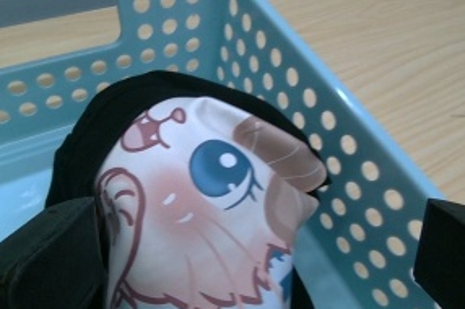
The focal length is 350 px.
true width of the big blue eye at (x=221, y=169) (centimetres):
2.0
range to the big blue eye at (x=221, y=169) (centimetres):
11.6
